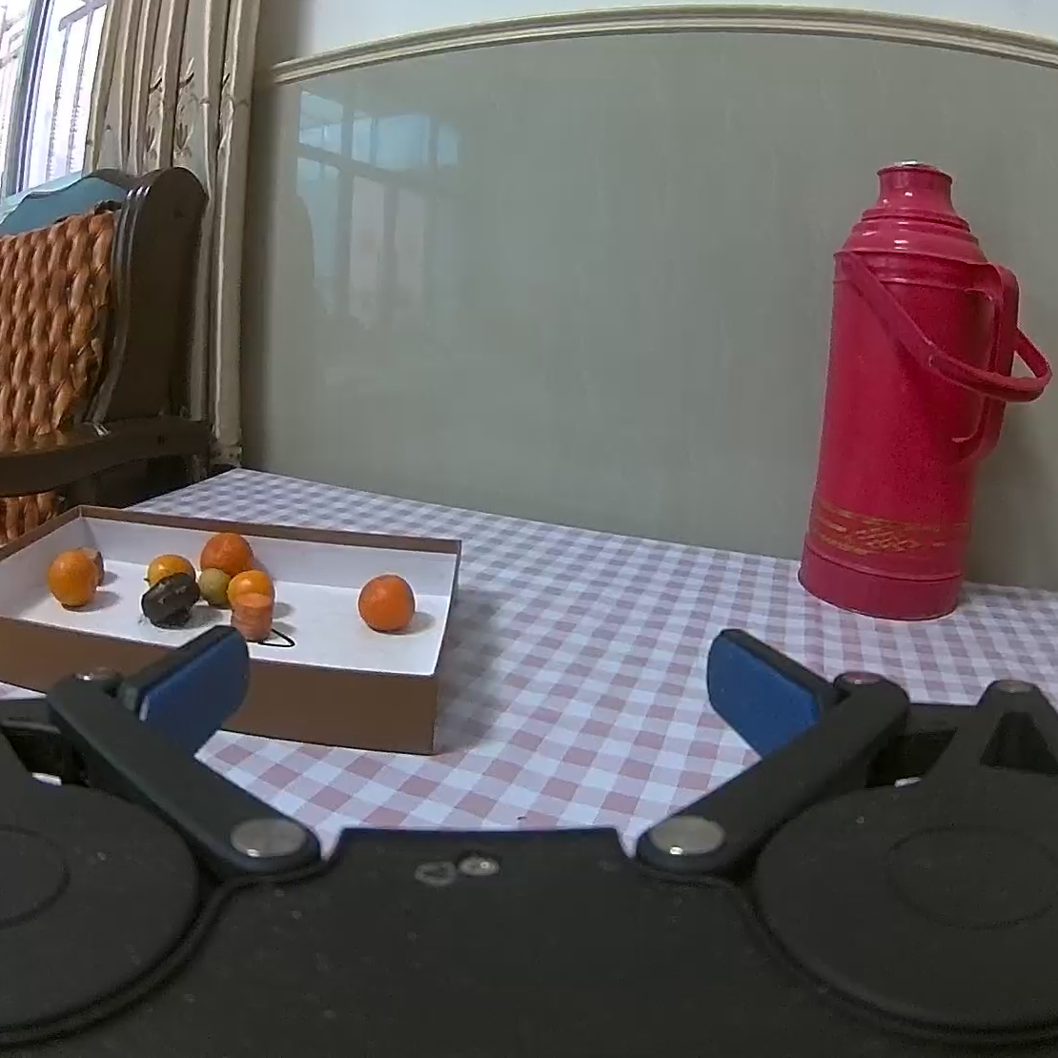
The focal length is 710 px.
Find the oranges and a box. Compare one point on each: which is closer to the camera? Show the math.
Oranges: pixel (386, 603), depth ~ 45.3 cm
Box: pixel (327, 697), depth ~ 32.3 cm
Comparison: 32.3 < 45.3
Closer to the camera: box
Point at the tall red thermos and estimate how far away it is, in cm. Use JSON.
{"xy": [904, 430], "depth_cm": 47.3}
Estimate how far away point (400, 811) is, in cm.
28.4
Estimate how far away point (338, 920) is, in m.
0.046
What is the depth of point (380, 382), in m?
0.841
